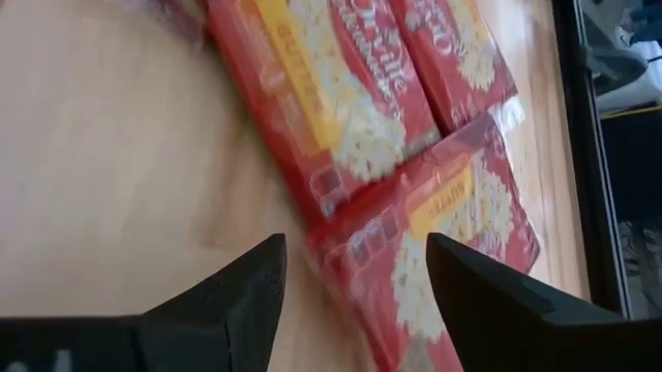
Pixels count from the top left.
Can you tell me whether moving the gripper 9 centimetres forward would bring its fingertips beyond the red popcorn bag at <318, 60>?
Yes
On which side of the printed yellow label at <329, 122> does the gripper appear in the picture, right or left?
Right
The red popcorn bag at <318, 60> remains still. In the picture, must the printed yellow label at <329, 122> travel down or up to get to it?
Up
